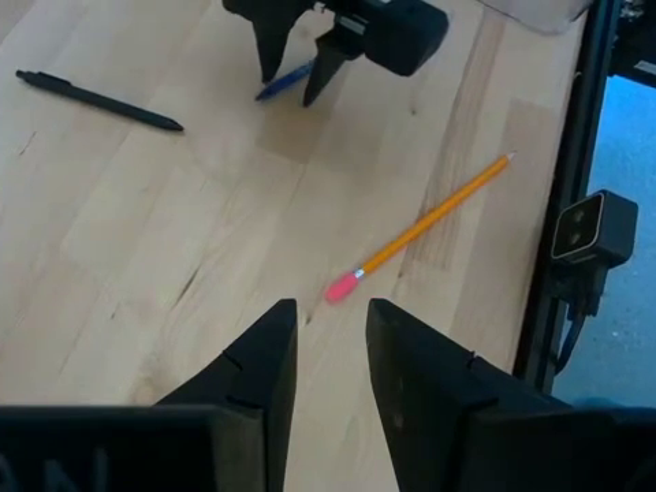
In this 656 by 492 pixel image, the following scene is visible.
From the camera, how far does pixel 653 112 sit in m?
1.52

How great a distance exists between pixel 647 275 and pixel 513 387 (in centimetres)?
150.9

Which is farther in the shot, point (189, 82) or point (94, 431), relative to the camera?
point (189, 82)

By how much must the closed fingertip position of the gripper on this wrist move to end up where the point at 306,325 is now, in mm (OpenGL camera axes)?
(-16, -36, -198)

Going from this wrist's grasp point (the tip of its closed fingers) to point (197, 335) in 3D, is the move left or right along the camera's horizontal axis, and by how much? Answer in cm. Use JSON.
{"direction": "left", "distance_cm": 9.0}

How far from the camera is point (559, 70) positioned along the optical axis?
0.43 m

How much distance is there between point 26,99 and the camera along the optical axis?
33.8 centimetres

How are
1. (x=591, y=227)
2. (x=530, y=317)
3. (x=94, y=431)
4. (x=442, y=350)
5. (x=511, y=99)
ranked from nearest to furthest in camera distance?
(x=94, y=431), (x=442, y=350), (x=591, y=227), (x=530, y=317), (x=511, y=99)

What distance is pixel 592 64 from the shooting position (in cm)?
42.9

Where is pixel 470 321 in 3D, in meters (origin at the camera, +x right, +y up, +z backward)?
(0.102, -0.055, -0.327)

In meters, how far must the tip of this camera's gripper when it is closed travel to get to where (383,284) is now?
0.22

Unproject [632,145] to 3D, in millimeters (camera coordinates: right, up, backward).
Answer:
(948, 314, -1459)

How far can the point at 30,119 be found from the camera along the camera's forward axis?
1.090ft

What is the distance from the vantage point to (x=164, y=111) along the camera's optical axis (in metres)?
0.35

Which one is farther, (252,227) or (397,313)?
(252,227)

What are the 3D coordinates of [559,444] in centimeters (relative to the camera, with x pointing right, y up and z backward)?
(2.2, -1.9, -4.3)

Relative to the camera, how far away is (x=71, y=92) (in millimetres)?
341

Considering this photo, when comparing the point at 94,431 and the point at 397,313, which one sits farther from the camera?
the point at 397,313

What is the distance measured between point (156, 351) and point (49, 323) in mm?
76

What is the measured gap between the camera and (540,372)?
32.0 cm

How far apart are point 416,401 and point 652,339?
1.45 metres

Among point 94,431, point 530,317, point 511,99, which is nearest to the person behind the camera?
point 94,431

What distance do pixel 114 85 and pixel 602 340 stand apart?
1304mm

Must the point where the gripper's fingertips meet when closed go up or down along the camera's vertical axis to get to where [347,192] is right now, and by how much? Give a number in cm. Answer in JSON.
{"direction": "up", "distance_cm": 6.2}

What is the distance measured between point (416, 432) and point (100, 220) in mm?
303

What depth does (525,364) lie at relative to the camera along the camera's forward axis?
0.32 m
